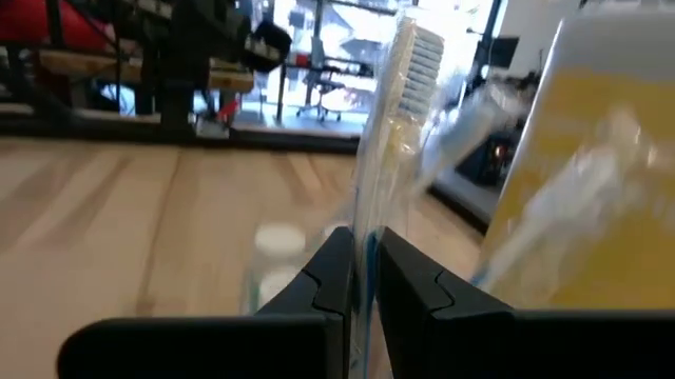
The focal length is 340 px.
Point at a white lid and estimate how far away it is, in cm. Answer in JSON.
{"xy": [277, 278], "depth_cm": 11.1}
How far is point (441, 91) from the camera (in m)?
0.107
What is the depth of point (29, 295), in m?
0.219
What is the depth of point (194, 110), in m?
0.529
